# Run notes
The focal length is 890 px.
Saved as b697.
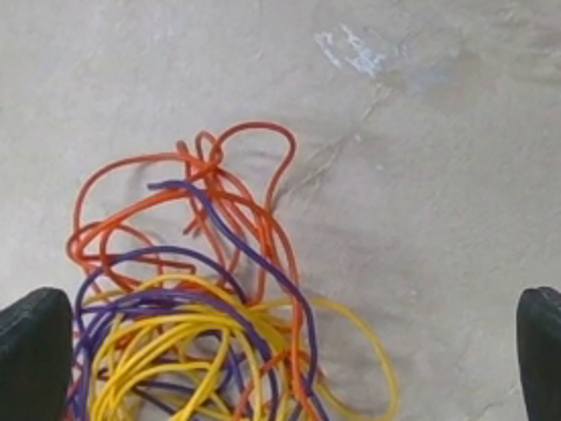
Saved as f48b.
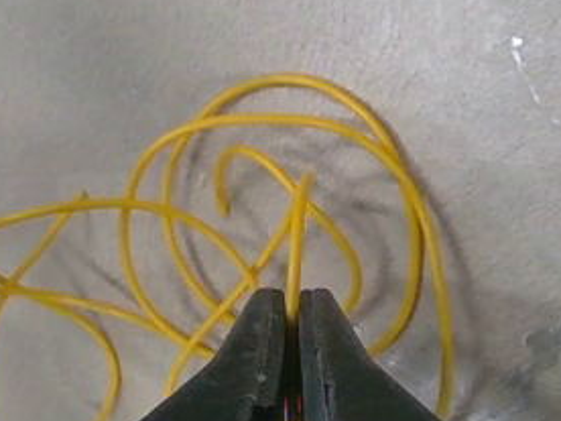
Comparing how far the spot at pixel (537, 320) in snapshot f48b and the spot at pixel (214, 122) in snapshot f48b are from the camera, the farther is the spot at pixel (214, 122) in snapshot f48b.
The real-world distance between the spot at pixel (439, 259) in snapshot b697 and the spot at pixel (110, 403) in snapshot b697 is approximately 10.7 cm.
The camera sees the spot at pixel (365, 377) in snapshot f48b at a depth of 10.2 cm.
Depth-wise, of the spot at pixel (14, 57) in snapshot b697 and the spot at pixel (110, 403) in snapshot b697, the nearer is the spot at pixel (110, 403) in snapshot b697.
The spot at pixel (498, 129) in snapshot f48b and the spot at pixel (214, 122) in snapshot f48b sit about 5.9 cm from each other.
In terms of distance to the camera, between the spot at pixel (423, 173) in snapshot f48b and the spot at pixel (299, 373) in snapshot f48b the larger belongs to the spot at pixel (423, 173) in snapshot f48b.
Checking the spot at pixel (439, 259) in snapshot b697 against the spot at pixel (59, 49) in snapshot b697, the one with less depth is the spot at pixel (439, 259) in snapshot b697.
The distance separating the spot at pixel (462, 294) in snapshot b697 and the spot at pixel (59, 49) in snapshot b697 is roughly 16.6 cm.
